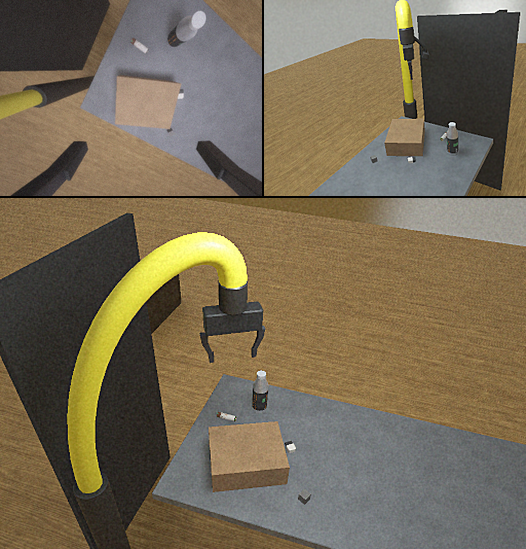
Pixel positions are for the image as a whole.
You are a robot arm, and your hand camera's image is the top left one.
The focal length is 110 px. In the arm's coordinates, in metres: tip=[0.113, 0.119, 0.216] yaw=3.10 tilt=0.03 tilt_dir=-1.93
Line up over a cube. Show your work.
Cube: at (170, 132)
Spot straight below the gripper: (137, 89)
Error right in the image ~ 0.154 m
Error up in the image ~ -0.204 m
Image right, in the arm's axes = (cos(yaw), sin(yaw)) = (cos(3.10), sin(3.10)) = (-0.999, 0.042)
Image up, in the arm's axes = (-sin(yaw), cos(yaw)) = (-0.042, -0.999)
Move = error right * image right + error up * image up = 0.154 * (-0.999, 0.042) + (-0.204) * (-0.042, -0.999) = (-0.145, 0.210) m
Goal = tip + move = (0.113, 0.119) + (-0.145, 0.210) = (-0.032, 0.329) m
Distance to move = sqrt((-0.145)**2 + 0.210**2) = 0.255 m
Lined up already (within 0.02 m)? 0.255 >= 0.02, so no
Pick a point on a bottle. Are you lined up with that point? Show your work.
Bottle: at (186, 29)
Spot straight below the gripper: (137, 89)
Error right in the image ~ 0.114 m
Error up in the image ~ 0.152 m
Image right, in the arm's axes = (cos(yaw), sin(yaw)) = (cos(3.10), sin(3.10)) = (-0.999, 0.042)
Image up, in the arm's axes = (-sin(yaw), cos(yaw)) = (-0.042, -0.999)
Move = error right * image right + error up * image up = 0.114 * (-0.999, 0.042) + 0.152 * (-0.042, -0.999) = (-0.120, -0.147) m
Goal = tip + move = (0.113, 0.119) + (-0.120, -0.147) = (-0.007, -0.028) m
Distance to move = sqrt((-0.120)**2 + (-0.147)**2) = 0.190 m
Lined up (within 0.02 m)? 0.190 >= 0.02, so no
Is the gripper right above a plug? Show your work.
Plug: at (181, 94)
Spot straight below the gripper: (137, 89)
Error right in the image ~ 0.177 m
Error up in the image ~ -0.029 m
Image right, in the arm's axes = (cos(yaw), sin(yaw)) = (cos(3.10), sin(3.10)) = (-0.999, 0.042)
Image up, in the arm's axes = (-sin(yaw), cos(yaw)) = (-0.042, -0.999)
Move = error right * image right + error up * image up = 0.177 * (-0.999, 0.042) + (-0.029) * (-0.042, -0.999) = (-0.176, 0.036) m
Goal = tip + move = (0.113, 0.119) + (-0.176, 0.036) = (-0.063, 0.155) m
Distance to move = sqrt((-0.176)**2 + 0.036**2) = 0.180 m
Lined up (within 0.02 m)? 0.180 >= 0.02, so no
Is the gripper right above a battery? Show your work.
Battery: at (139, 46)
Spot straight below the gripper: (137, 89)
Error right in the image ~ 0.008 m
Error up in the image ~ 0.136 m
Image right, in the arm's axes = (cos(yaw), sin(yaw)) = (cos(3.10), sin(3.10)) = (-0.999, 0.042)
Image up, in the arm's axes = (-sin(yaw), cos(yaw)) = (-0.042, -0.999)
Move = error right * image right + error up * image up = 0.008 * (-0.999, 0.042) + 0.136 * (-0.042, -0.999) = (-0.014, -0.136) m
Goal = tip + move = (0.113, 0.119) + (-0.014, -0.136) = (0.099, -0.017) m
Distance to move = sqrt((-0.014)**2 + (-0.136)**2) = 0.137 m
Lined up (within 0.02 m)? 0.137 >= 0.02, so no
